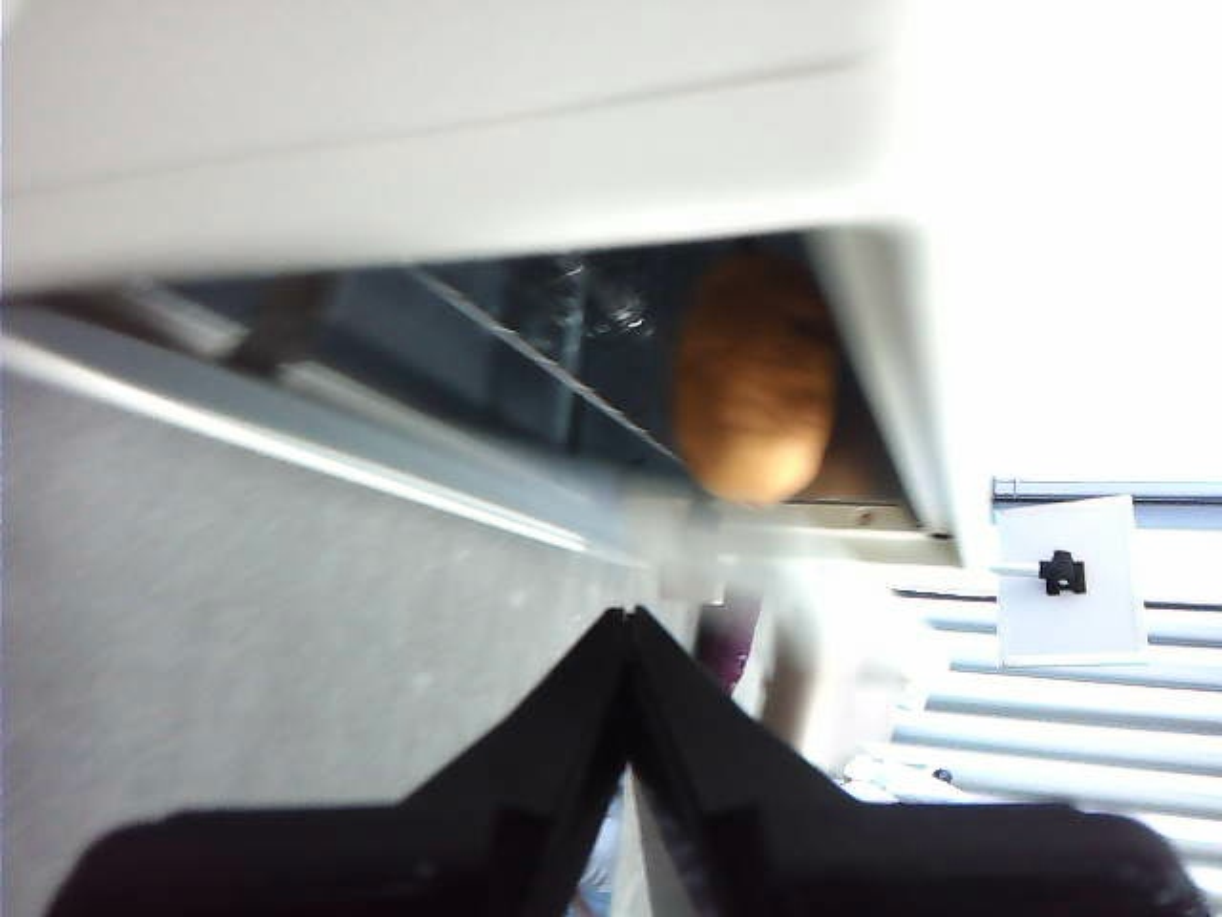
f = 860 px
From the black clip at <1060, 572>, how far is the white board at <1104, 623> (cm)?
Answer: 9.5
